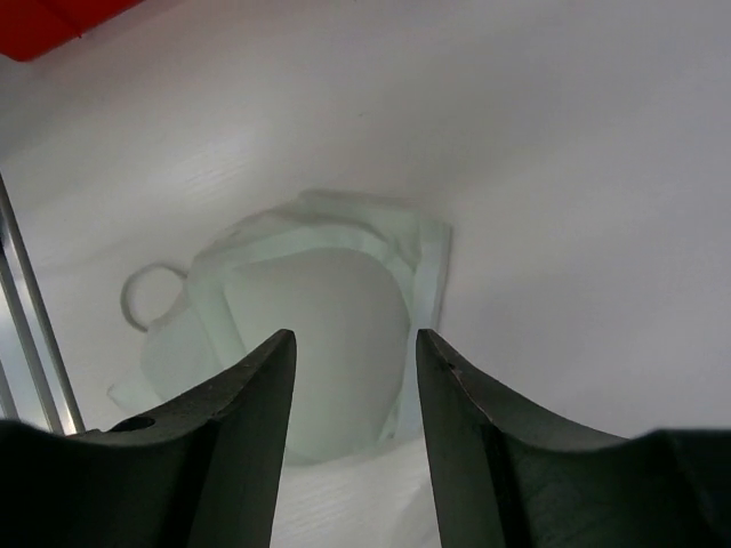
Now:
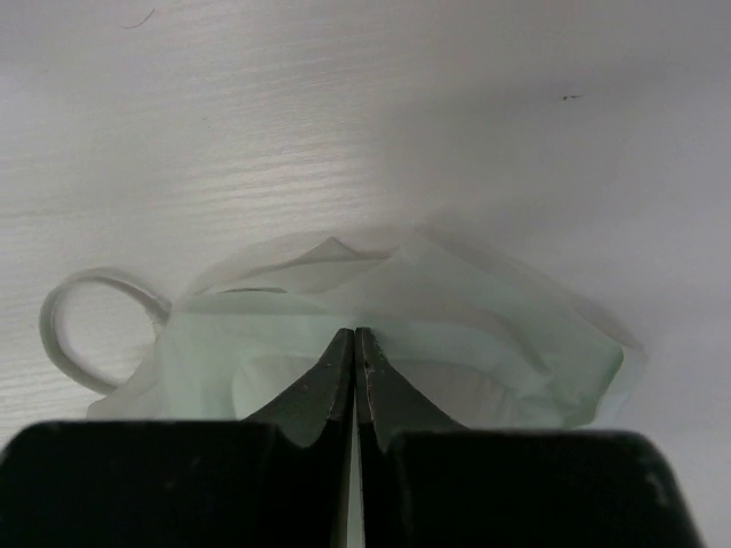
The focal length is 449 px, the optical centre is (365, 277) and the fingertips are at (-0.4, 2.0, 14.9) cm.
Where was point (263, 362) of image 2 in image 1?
[237, 269]
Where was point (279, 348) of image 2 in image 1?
[244, 261]
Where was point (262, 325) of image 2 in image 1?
[235, 254]
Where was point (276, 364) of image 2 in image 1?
[244, 268]
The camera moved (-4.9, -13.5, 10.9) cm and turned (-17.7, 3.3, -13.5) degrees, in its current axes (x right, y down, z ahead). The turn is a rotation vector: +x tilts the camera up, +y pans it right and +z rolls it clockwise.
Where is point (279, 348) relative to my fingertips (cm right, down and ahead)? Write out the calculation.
Same point in image 1: (244, 261)
Lens distortion: small
Corrected for the turn = (244, 261) rotated by (17.7, -3.3, 13.5) degrees = (231, 81)
Disparity in y = 81 - 348 = -267 px
Pixels from centre = 81 - 277 = -196 px
Depth = (focal length × move down - pixels from centre × move ahead) / disparity = (449 × (-13.5) - (-196) × 10.9) / (-267) = (-6061.5 - (-2136.4)) / (-267) = -3925.1 / (-267) = 14.7 cm
Right of the camera = (x - centre x) × depth / focal length = (279 - 365) × 14.7 / 449 = -2.8 cm
Down from the camera = (y - centre y) × depth / focal length = (348 - 277) × 14.7 / 449 = 2.3 cm
From the fingertips = (right, down, depth) - fingertips = (-2.8, 2.3, 14.7) - (-0.4, 2.0, 14.9) = (-2.4, 0.3, -0.2) cm
Between the fingers? maybe
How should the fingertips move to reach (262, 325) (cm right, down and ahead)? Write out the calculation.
Same point in image 1: (235, 254)
Lens distortion: small
Corrected for the turn = (235, 254) rotated by (17.7, -3.3, 13.5) degrees = (222, 70)
Disparity in y = 70 - 325 = -255 px
Pixels from centre = 70 - 277 = -207 px
Depth = (focal length × move down - pixels from centre × move ahead) / disparity = (449 × (-13.5) - (-207) × 10.9) / (-255) = (-6061.5 - (-2256.3)) / (-255) = -3805.2 / (-255) = 14.9 cm
Right of the camera = (x - centre x) × depth / focal length = (262 - 365) × 14.9 / 449 = -3.4 cm
Down from the camera = (y - centre y) × depth / focal length = (325 - 277) × 14.9 / 449 = 1.6 cm
From the fingertips = (right, down, depth) - fingertips = (-3.4, 1.6, 14.9) - (-0.4, 2.0, 14.9) = (-3.0, -0.4, 0.0) cm
Between the fingers? maybe
